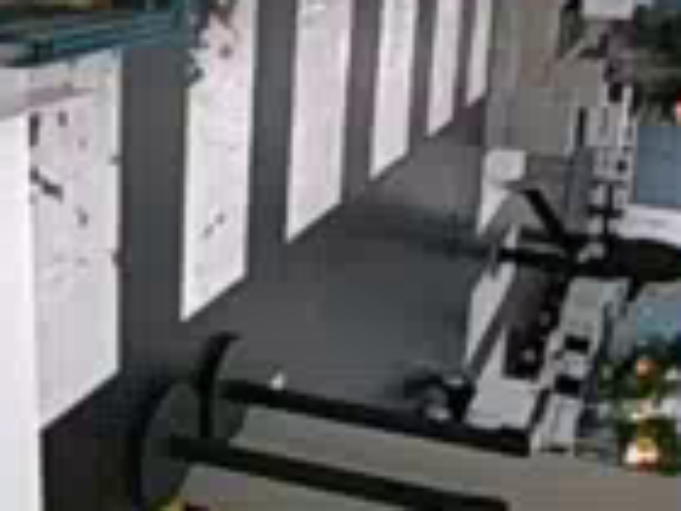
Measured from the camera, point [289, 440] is 3.38 meters away.
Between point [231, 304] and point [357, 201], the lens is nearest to point [231, 304].
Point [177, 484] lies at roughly 2.80 meters from the camera.
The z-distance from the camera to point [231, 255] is 3.01 meters.
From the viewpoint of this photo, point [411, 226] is 5.12 meters away.
